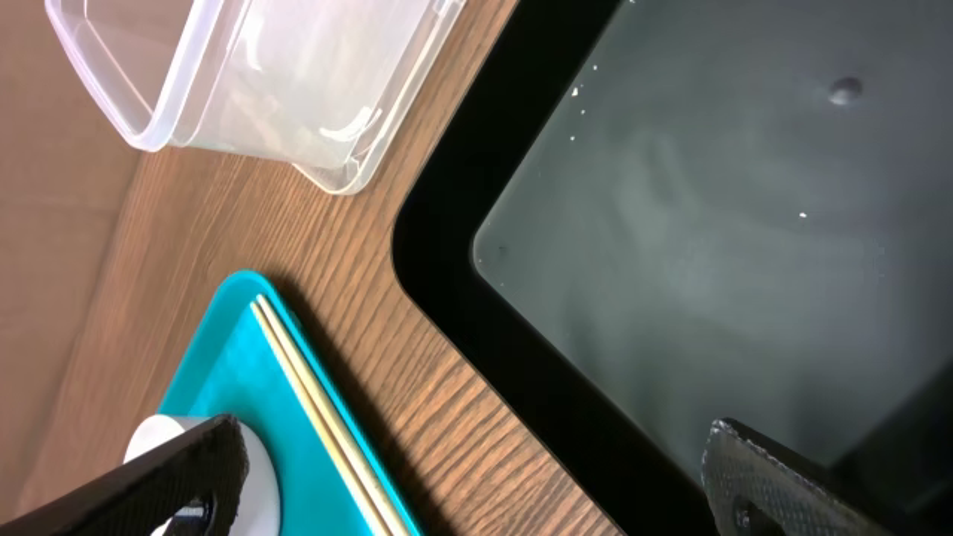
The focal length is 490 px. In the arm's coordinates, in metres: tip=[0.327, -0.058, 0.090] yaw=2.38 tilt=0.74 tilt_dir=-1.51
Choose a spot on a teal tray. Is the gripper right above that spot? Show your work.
Teal tray: pixel (224, 343)
Where the gripper would land: (623, 373)
Offset right in the picture: about -0.275 m
Offset up in the picture: about -0.008 m (as if seen from straight overhead; perspective puts the point's pixel above the landing spot)
Picture right, in the arm's axes = (cos(yaw), sin(yaw)) = (cos(2.38), sin(2.38)) = (-0.724, 0.690)
Picture up, in the arm's axes = (-sin(yaw), cos(yaw)) = (-0.690, -0.724)
Move = offset right * picture right + offset up * picture up = -0.275 * (-0.724, 0.690) + (-0.008) * (-0.690, -0.724) = (0.205, -0.184) m
New position = tip + move = (0.327, -0.058) + (0.205, -0.184) = (0.532, -0.242) m
Distance to move = sqrt(0.205^2 + (-0.184)^2) = 0.275 m
Lined up (within 0.02 m)? 0.275 >= 0.02, so no
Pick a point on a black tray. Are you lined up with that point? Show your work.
Black tray: pixel (715, 224)
Where the gripper would land: (623, 373)
Offset right in the picture: about 0.032 m
Offset up in the picture: about 0.053 m
Picture right, in the arm's axes = (cos(yaw), sin(yaw)) = (cos(2.38), sin(2.38)) = (-0.724, 0.690)
Picture up, in the arm's axes = (-sin(yaw), cos(yaw)) = (-0.690, -0.724)
Move = offset right * picture right + offset up * picture up = 0.032 * (-0.724, 0.690) + 0.053 * (-0.690, -0.724) = (-0.060, -0.016) m
New position = tip + move = (0.327, -0.058) + (-0.060, -0.016) = (0.267, -0.074) m
Distance to move = sqrt((-0.060)^2 + (-0.016)^2) = 0.062 m
Lined up (within 0.02 m)? 0.062 >= 0.02, so no
